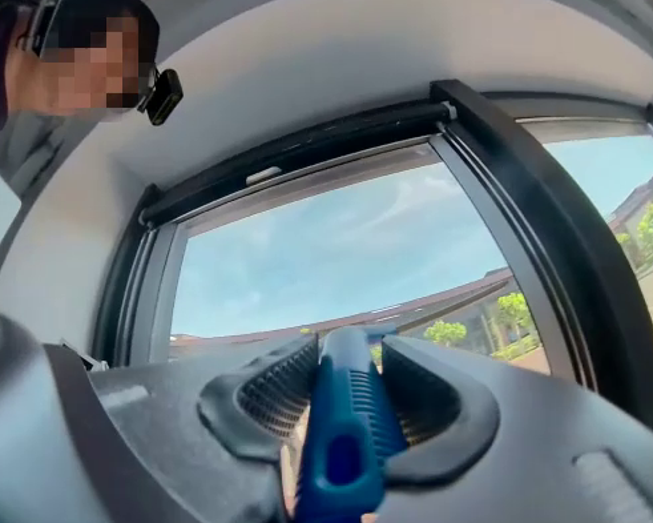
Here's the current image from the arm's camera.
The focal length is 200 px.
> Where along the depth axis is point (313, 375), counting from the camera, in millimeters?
Its depth is about 99 mm.
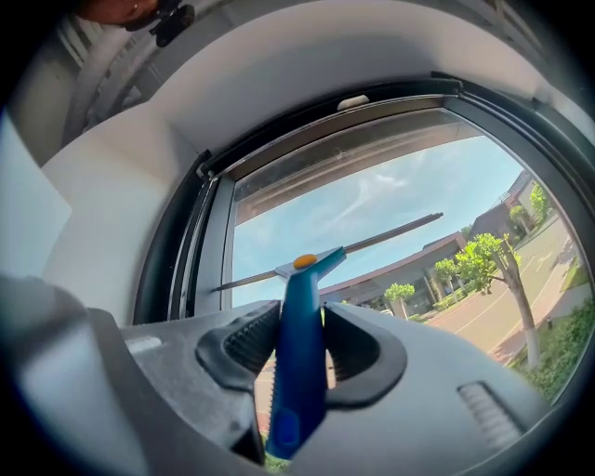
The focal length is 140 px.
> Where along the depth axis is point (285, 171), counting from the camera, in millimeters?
Its depth is about 356 mm.
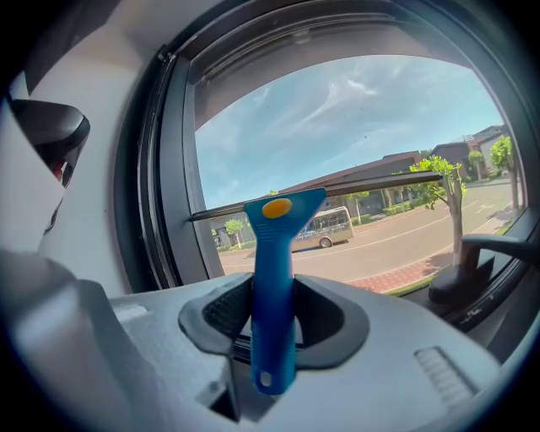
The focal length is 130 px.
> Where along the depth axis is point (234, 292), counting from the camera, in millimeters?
Its depth is about 69 mm.
